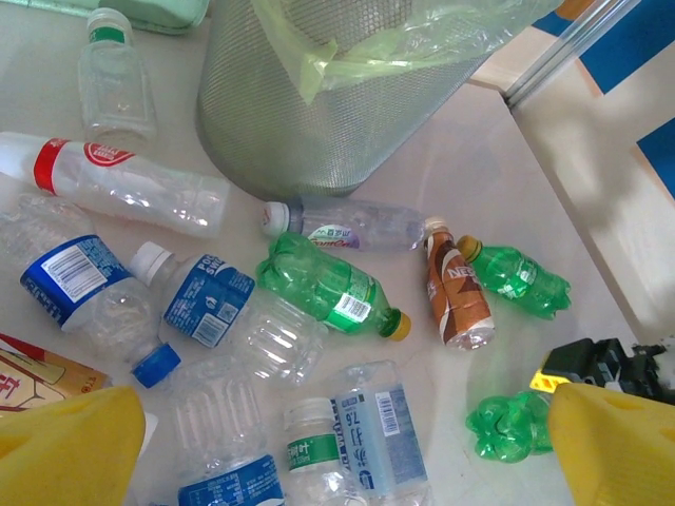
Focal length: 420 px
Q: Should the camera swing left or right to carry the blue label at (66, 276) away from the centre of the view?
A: right
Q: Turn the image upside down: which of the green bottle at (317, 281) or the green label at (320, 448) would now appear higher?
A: the green label
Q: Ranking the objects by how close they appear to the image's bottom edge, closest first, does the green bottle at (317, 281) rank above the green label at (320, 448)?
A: no
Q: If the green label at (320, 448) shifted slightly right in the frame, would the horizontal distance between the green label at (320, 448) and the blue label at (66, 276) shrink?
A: no
